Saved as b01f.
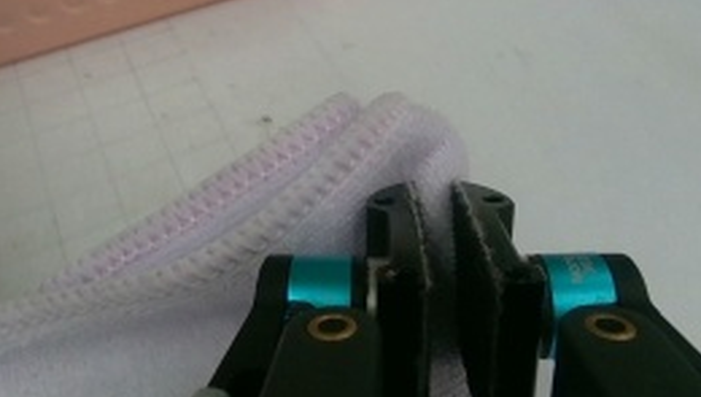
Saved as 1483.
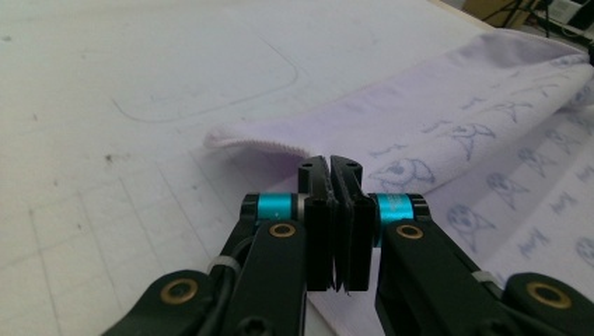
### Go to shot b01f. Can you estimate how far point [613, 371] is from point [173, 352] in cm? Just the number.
13.6

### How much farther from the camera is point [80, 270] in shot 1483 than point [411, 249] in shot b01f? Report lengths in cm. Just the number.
3.6

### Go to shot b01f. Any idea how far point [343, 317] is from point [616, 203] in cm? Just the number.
17.3

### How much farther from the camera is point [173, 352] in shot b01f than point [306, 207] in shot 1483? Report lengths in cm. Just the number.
8.7

